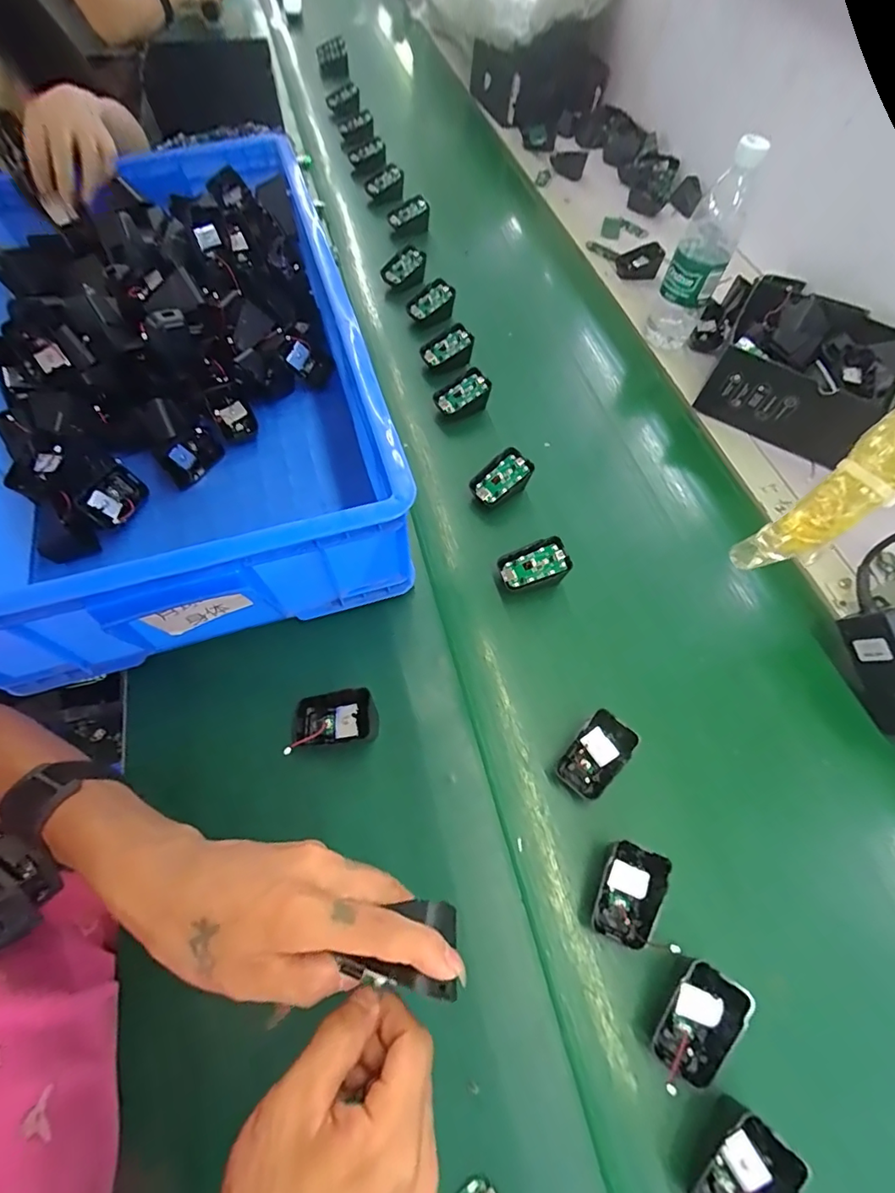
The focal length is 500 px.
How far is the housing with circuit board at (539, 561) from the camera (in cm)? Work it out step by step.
Edges: (499, 583), (568, 554)
Physical span ≈ 7.7 cm
Span in pixels = √((568 − 499)² + (583 − 554)²) = 75 px
Distance from the camera = focal length × physical span ÷ span in pixels = 500 × 7.7 ÷ 75 = 51.3 cm
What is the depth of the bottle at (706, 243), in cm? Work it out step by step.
Edges: (759, 135), (658, 348)
Physical span ≈ 30.5 cm
Span in pixels = √((759 − 658)² + (348 − 135)²) = 236 px
Distance from the camera = focal length × physical span ÷ span in pixels = 500 × 30.5 ÷ 236 = 64.6 cm
